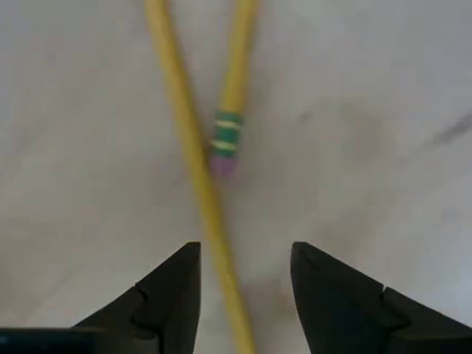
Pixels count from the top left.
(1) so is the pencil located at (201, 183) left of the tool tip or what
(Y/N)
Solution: Y
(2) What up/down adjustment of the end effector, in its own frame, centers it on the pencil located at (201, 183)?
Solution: up by 1.8 centimeters
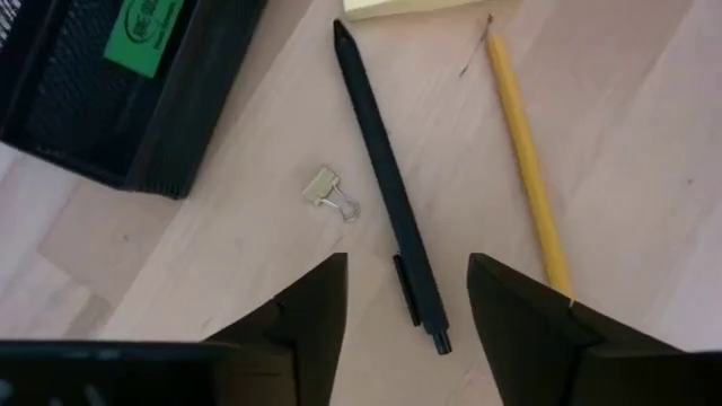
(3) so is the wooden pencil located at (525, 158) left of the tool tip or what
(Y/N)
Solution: N
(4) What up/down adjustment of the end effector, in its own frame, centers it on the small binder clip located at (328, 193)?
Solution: up by 0.7 centimeters
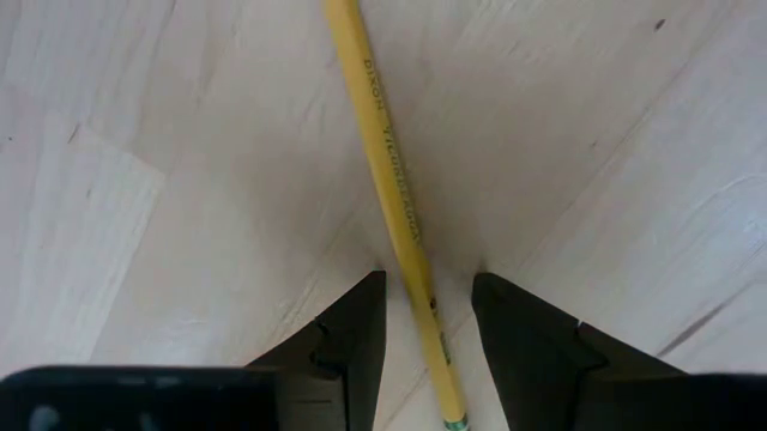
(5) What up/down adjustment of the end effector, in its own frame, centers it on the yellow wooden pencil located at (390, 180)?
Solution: up by 3.3 centimeters
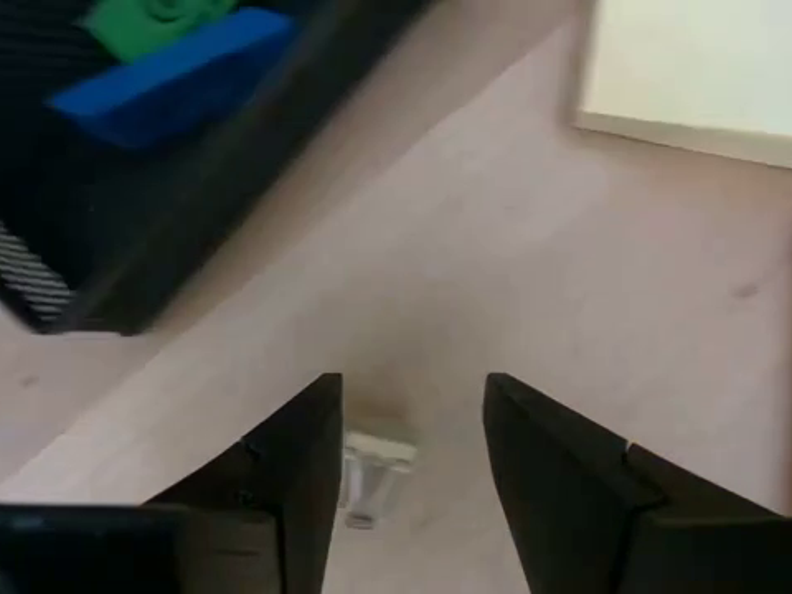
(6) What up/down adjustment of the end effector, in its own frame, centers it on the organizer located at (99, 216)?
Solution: up by 3.2 centimeters
